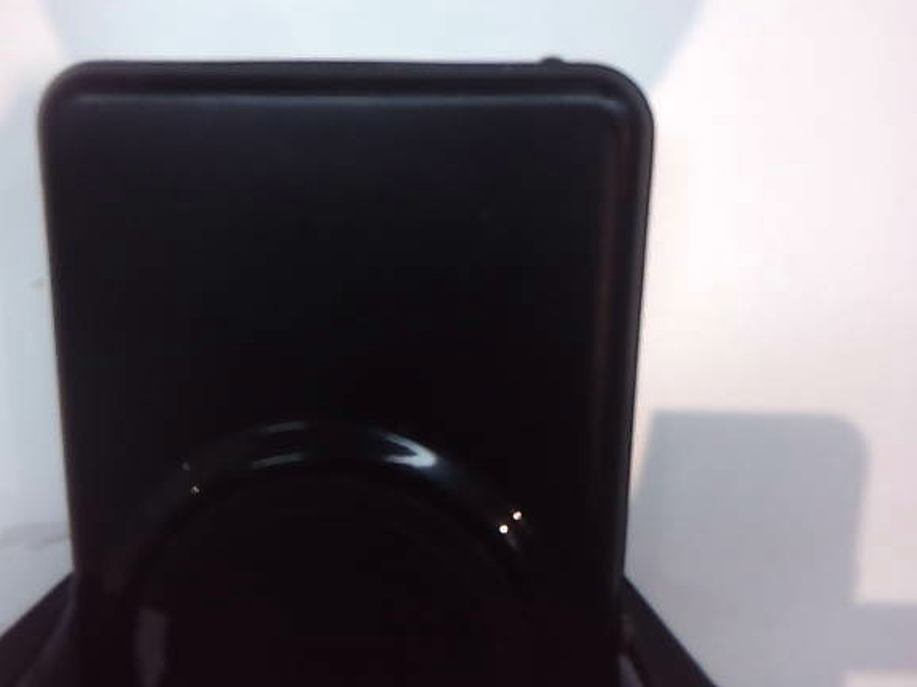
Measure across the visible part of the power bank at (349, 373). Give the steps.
Real span: about 6.7 cm
Edge pixels: (59, 373), (635, 373)
Span in pixels = 635 - 59 = 576 px
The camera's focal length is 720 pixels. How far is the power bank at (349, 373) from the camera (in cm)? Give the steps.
Depth = focal length * real span / span in pixels = 720 * 6.7 / 576 = 8.4 cm
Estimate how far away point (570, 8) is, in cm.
9.4
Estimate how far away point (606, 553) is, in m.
0.085
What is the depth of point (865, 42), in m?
0.093
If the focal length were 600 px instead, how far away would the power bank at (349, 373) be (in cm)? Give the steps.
Depth = focal length * real span / span in pixels = 600 * 6.7 / 576 = 7.0 cm
